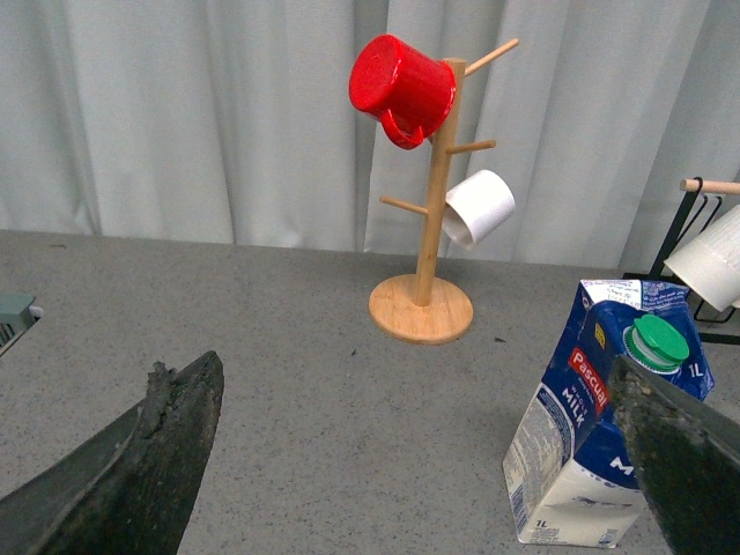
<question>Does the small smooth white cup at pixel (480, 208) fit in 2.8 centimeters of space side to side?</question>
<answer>No.</answer>
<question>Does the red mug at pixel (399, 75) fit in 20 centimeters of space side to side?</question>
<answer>Yes.</answer>
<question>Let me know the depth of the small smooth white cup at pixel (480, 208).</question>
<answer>Roughly 49.5 centimeters.</answer>
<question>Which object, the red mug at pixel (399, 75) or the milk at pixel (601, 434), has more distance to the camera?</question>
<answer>The red mug sits farther back.</answer>
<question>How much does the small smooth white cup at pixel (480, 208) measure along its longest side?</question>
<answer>I make the small smooth white cup at pixel (480, 208) about 8.9 centimeters.</answer>
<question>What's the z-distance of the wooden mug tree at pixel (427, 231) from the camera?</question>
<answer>The depth is 51.2 centimeters.</answer>
